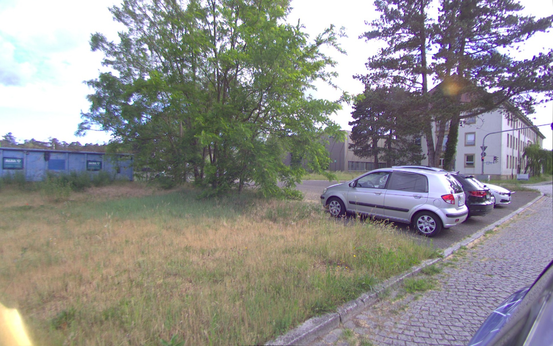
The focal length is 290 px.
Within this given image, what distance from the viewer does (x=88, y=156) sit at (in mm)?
14166

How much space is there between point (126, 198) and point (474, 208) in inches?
409

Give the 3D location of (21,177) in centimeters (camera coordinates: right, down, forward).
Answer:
(-1003, 30, 1141)

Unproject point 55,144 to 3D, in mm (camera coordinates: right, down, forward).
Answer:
(-10920, -1202, 14359)

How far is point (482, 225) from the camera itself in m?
8.00

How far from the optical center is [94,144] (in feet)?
51.6

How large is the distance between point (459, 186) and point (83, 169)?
15.5 meters

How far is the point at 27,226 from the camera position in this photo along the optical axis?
20.1ft

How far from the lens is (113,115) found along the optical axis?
1006cm

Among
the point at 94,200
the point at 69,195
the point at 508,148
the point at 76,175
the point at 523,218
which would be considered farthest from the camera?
the point at 508,148

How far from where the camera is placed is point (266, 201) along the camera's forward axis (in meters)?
8.78

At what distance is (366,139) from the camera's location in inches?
2043

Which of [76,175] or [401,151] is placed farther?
[401,151]

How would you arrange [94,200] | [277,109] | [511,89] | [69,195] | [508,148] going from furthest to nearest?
[508,148]
[511,89]
[69,195]
[94,200]
[277,109]

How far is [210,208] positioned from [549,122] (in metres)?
43.2

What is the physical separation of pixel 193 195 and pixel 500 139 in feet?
170

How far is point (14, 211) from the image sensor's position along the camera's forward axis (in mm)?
7578

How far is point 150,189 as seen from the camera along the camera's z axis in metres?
10.2

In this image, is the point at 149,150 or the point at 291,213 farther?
the point at 149,150

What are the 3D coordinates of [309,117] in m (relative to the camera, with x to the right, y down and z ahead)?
(1.08, -1.47, 8.39)

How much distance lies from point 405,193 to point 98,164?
1424 cm

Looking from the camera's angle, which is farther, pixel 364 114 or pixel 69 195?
pixel 364 114

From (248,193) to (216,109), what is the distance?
3.28m
